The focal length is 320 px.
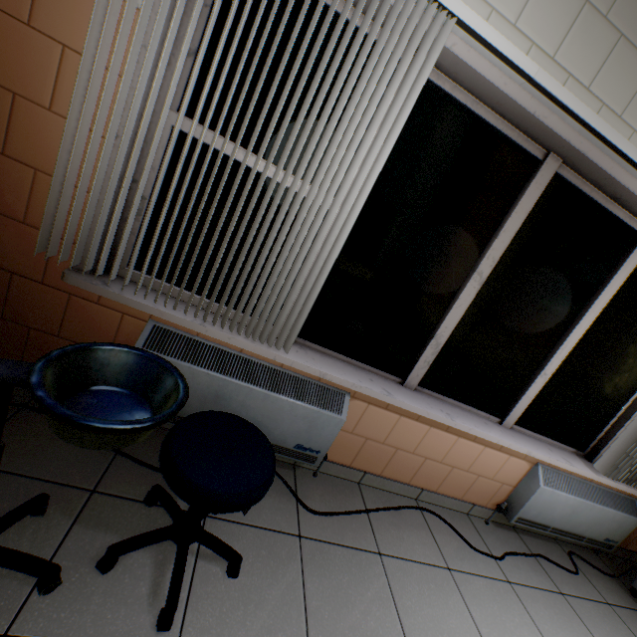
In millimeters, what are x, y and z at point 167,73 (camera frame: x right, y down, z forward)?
(-664, -1080, 1402)

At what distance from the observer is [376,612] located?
1.49 m

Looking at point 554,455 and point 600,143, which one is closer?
point 600,143

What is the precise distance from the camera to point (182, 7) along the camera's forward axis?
4.04ft

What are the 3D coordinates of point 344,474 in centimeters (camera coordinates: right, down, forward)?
(18, 107, 220)

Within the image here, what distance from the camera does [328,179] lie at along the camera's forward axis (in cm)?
143

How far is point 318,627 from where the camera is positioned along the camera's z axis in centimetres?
133

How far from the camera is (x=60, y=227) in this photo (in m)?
1.42

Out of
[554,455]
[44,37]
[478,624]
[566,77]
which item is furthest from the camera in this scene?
[554,455]

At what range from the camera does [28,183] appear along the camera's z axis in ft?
4.58

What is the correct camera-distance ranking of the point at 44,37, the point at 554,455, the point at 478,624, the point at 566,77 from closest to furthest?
the point at 44,37 < the point at 566,77 < the point at 478,624 < the point at 554,455

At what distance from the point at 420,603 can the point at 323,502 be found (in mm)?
674

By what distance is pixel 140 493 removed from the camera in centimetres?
148

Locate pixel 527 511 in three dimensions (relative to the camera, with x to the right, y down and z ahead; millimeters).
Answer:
(1573, 1453, 2402)

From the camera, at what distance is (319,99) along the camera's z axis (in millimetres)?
1325

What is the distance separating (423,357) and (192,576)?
5.49 feet

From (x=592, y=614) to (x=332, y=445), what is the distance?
2103 millimetres

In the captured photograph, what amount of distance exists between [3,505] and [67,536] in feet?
0.88

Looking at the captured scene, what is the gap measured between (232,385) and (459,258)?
155 cm

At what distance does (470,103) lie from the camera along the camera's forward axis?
5.47ft

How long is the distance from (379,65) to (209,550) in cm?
220

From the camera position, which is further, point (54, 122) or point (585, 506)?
point (585, 506)

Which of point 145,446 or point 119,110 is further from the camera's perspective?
point 145,446
